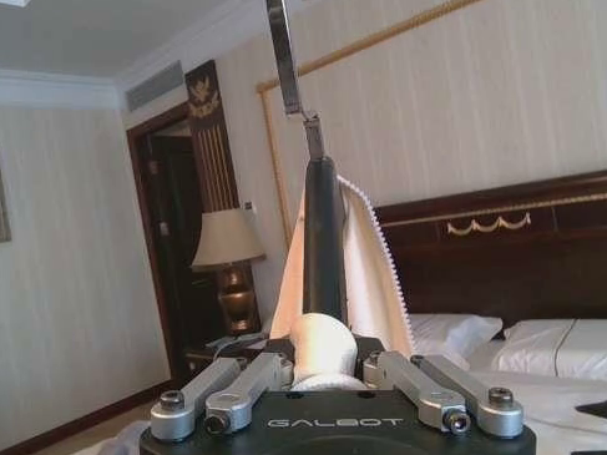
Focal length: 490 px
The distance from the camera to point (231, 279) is 9.3 ft.
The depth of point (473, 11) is 6.7 ft.
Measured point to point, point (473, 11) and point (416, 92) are 1.3 ft apart.
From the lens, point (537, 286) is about 6.4 ft away.
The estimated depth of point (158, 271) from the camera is 12.5 ft.
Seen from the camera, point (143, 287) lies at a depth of 12.6 ft.
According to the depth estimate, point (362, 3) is 7.7 ft from the camera.
